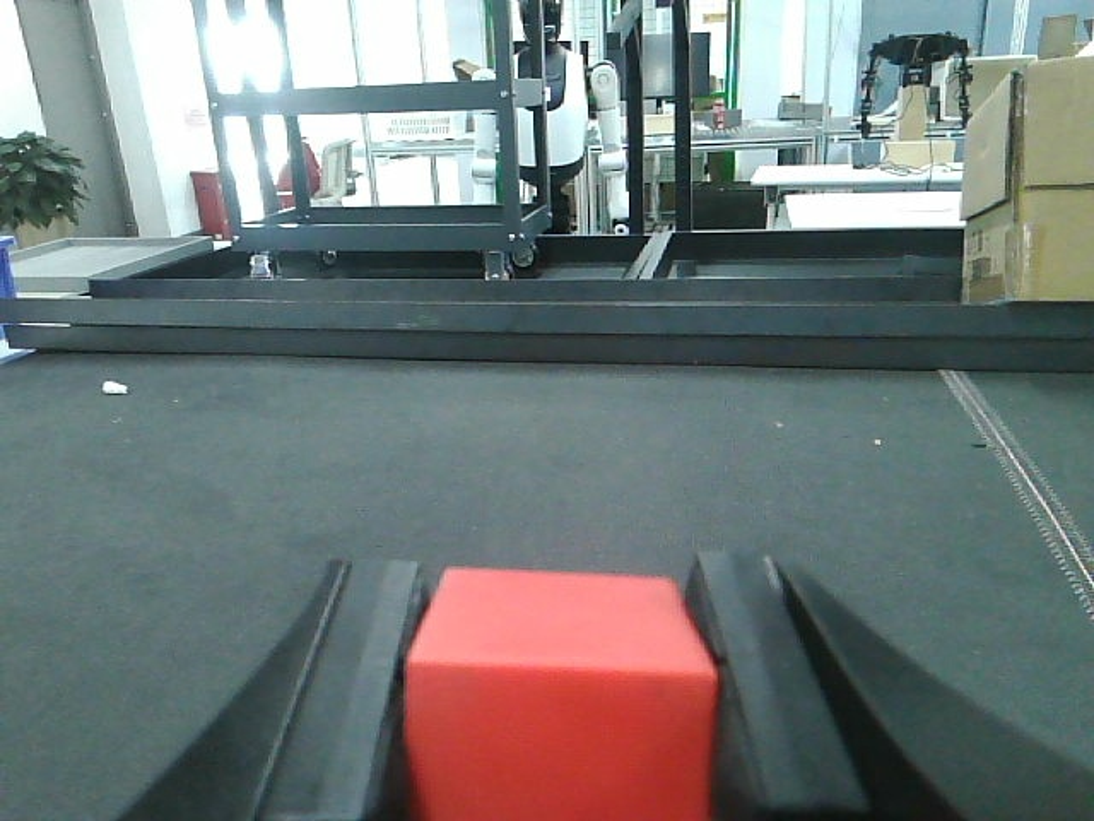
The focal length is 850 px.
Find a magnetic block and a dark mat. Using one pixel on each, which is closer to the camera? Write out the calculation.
Magnetic block: at (561, 717), depth ≈ 8.6 cm
Dark mat: at (513, 464), depth ≈ 80.3 cm
Comparison: 8.6 < 80.3
Closer: magnetic block
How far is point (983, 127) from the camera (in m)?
1.021
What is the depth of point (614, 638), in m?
0.091
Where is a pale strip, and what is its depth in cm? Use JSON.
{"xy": [1026, 496], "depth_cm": 69.2}
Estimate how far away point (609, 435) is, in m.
0.853
